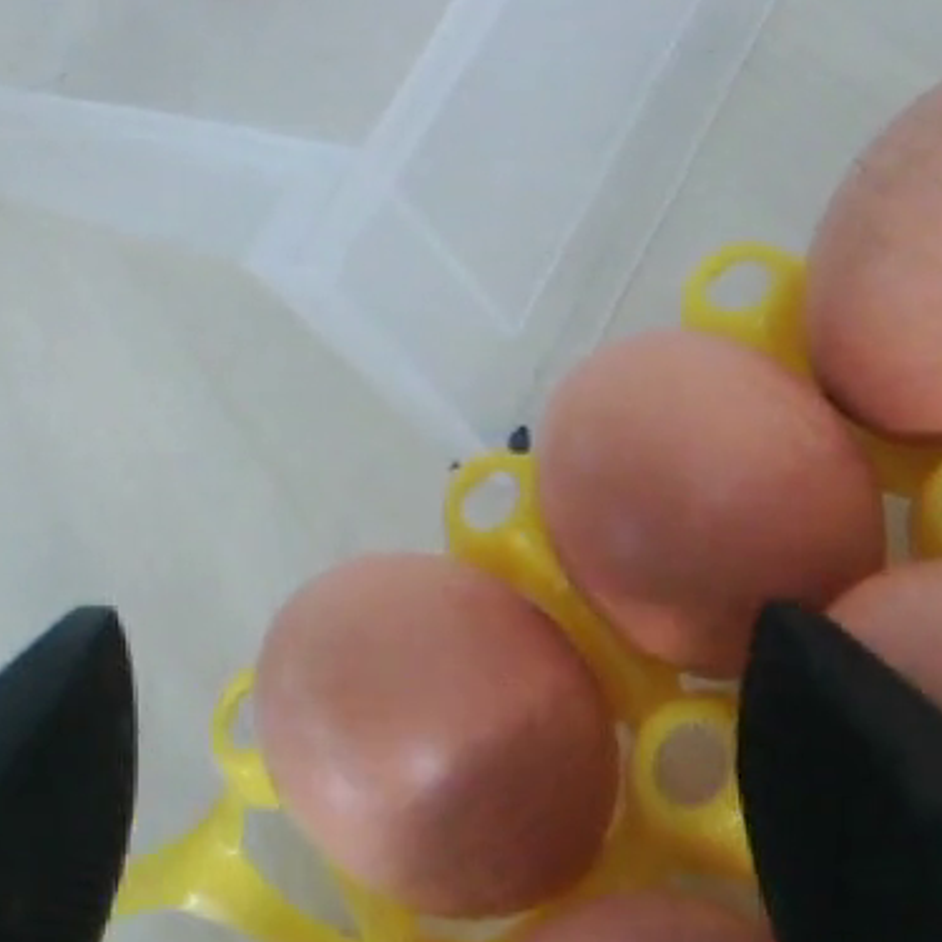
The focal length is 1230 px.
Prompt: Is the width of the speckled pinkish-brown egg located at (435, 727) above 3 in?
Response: No.

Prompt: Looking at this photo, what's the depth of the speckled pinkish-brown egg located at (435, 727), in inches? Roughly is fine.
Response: 6 in.

